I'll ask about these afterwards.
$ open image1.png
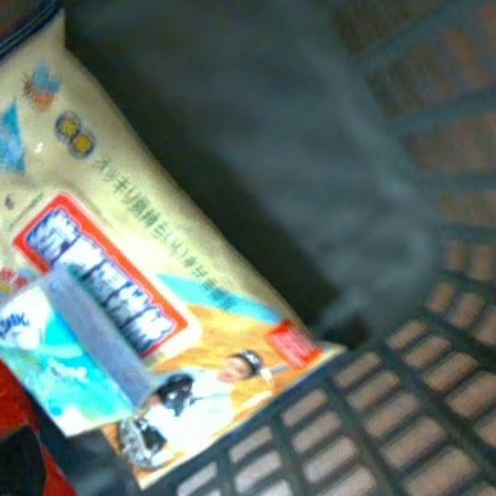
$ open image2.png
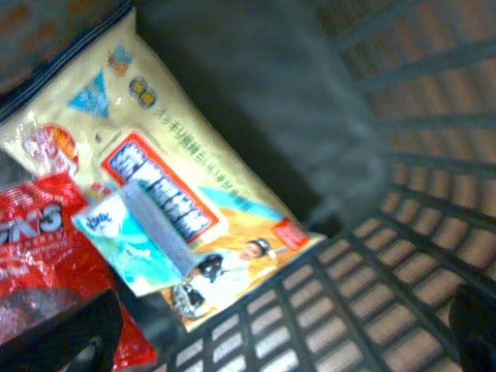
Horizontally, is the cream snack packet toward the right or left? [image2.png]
left
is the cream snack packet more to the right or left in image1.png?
left
